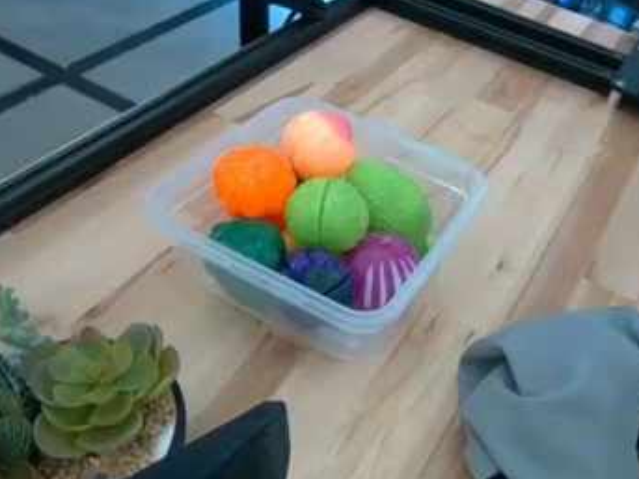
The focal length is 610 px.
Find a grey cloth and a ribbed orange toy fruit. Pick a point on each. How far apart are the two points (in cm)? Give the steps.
Grey cloth: pixel (561, 375), depth ~ 33.5 cm
Ribbed orange toy fruit: pixel (252, 170), depth ~ 37.3 cm
Offset in the image plane ~ 21.9 cm
Depth offset = 37.3 - 33.5 = 3.8 cm
Distance = sqrt(offset in the image plane**2 + depth offset**2) = sqrt(21.9**2 + 3.8**2) = 22.2 cm
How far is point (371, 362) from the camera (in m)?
0.384
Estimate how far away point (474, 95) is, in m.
0.619
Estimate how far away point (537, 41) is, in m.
0.700
